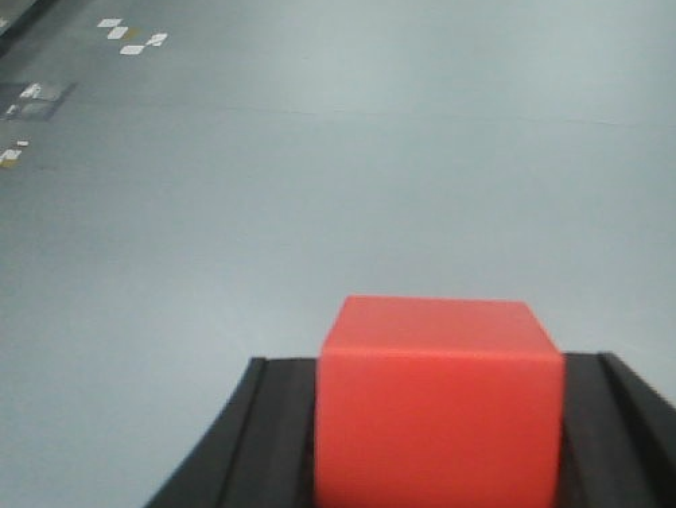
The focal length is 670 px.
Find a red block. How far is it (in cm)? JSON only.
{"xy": [441, 391], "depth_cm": 8.7}
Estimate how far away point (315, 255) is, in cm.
137.4
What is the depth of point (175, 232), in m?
1.463
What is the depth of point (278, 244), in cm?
140.6
